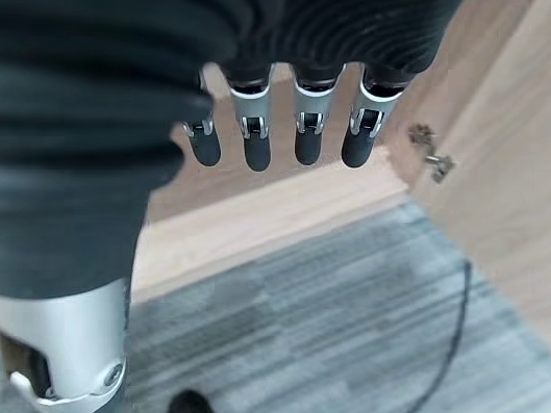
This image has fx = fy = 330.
> So how far away from us is the spot at pixel 430,27 in this picture?
0.08 meters
> How far off is the spot at pixel 316,93 from whoever took this picture?
0.14 meters
> The spot at pixel 213,392 or the spot at pixel 423,29: which one is farther away from the camera?
The spot at pixel 213,392
> How far is the spot at pixel 451,113 from me, looking through this camera?
0.52 meters
> Which is the more distant of the spot at pixel 335,229 and the spot at pixel 287,363?
The spot at pixel 335,229
